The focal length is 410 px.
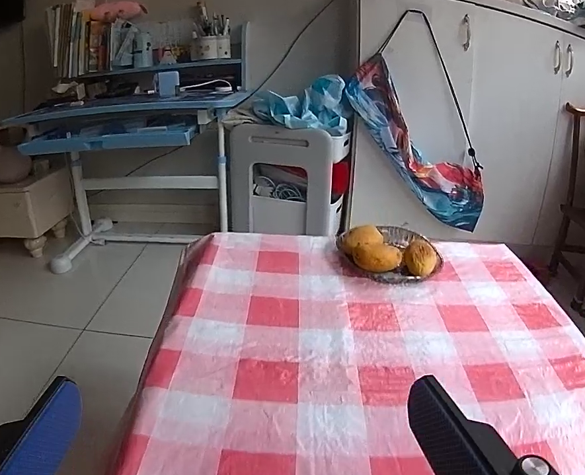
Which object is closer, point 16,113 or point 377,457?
point 377,457

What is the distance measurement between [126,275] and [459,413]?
1.378 meters

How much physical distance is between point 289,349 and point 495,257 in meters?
0.390

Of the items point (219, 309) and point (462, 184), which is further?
point (462, 184)

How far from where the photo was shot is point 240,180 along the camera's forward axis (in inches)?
54.86

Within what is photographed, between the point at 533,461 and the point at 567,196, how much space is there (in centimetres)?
169.4

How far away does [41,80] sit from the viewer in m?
1.443

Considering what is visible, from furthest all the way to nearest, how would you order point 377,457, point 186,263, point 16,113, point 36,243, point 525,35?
point 16,113, point 36,243, point 525,35, point 186,263, point 377,457

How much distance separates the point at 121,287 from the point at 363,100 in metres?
0.993

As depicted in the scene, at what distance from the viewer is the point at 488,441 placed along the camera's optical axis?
78 millimetres

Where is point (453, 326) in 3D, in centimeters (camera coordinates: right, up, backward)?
(18.8, -9.9, -43.8)

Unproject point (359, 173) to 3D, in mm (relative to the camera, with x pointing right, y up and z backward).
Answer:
(233, 220, -1377)

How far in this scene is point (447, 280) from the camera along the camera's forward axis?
20.77 inches

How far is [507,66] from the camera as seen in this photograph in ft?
3.920

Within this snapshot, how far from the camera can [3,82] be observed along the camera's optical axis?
143.4 centimetres

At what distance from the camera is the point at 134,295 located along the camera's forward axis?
121.5 centimetres

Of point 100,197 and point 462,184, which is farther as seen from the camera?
point 100,197

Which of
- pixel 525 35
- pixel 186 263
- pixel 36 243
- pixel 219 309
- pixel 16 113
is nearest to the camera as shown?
pixel 219 309

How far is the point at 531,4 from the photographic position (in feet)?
4.254

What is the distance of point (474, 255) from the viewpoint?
0.594m

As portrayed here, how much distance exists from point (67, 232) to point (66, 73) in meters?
0.690

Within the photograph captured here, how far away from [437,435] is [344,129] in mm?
1254

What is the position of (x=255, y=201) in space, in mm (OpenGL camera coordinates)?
(-128, 127, -1414)
